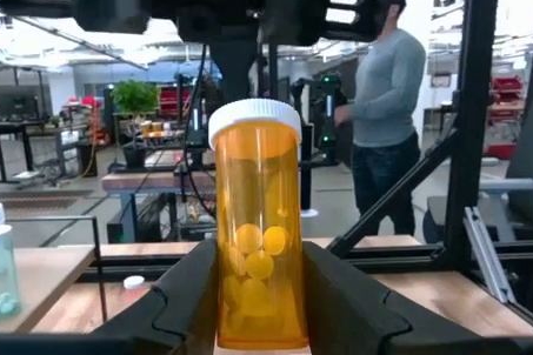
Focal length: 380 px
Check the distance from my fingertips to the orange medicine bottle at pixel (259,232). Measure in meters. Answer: 0.016
